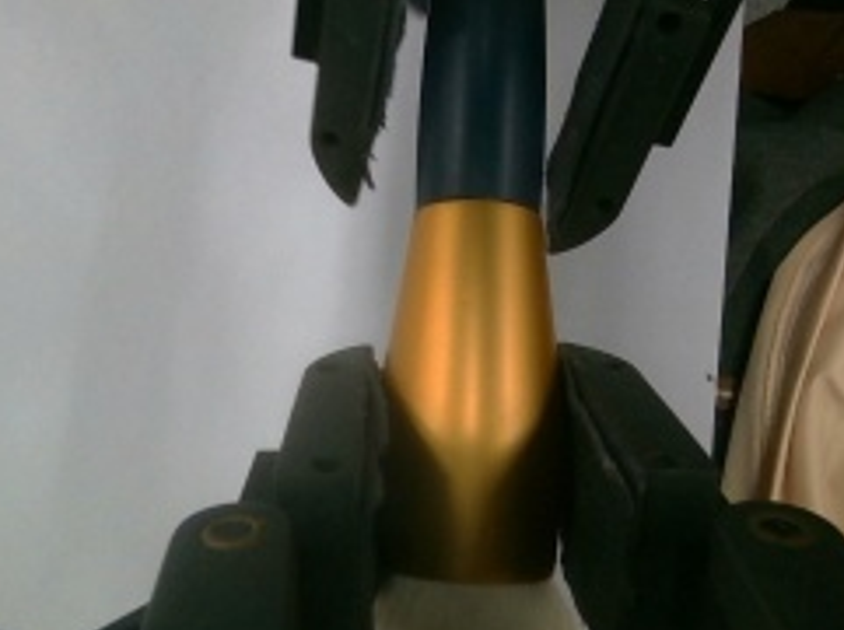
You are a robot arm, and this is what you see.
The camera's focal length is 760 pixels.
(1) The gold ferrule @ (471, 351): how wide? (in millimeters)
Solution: Approximately 18 millimeters
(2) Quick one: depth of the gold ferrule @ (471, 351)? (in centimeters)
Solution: Approximately 7.9 centimeters
